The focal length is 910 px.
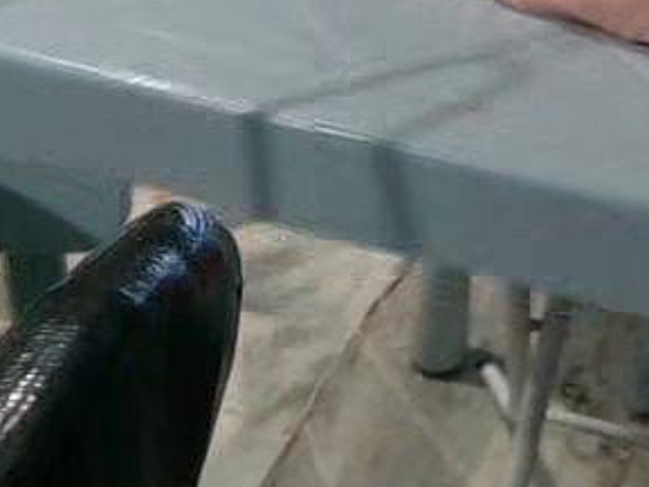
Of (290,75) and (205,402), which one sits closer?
(205,402)

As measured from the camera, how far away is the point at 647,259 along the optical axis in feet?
0.767

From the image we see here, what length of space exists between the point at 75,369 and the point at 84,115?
0.785ft

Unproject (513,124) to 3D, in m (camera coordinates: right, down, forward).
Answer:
(0.055, -0.035, 0.258)

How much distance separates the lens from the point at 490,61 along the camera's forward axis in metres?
0.297

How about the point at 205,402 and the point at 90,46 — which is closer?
the point at 205,402

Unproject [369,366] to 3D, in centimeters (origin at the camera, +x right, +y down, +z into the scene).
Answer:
(6.4, 16.9, 126.8)

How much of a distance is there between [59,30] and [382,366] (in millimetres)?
994

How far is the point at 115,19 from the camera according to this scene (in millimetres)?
327

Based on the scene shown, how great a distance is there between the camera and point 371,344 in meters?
1.301

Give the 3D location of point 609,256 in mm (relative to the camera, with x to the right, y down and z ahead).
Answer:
(77, 4, 239)

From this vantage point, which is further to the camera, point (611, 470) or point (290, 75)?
point (611, 470)

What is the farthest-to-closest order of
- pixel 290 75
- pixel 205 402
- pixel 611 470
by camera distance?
pixel 611 470
pixel 290 75
pixel 205 402

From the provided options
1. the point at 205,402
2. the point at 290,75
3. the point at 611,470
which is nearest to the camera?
the point at 205,402

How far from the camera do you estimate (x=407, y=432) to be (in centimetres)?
116.5

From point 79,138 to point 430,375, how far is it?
3.255 feet

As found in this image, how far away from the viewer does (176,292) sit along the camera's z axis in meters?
0.087

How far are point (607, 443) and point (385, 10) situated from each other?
36.13 inches

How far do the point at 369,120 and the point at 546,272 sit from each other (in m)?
0.067

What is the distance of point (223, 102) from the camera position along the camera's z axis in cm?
27.4

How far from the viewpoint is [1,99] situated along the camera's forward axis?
312mm

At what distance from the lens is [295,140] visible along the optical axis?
266mm
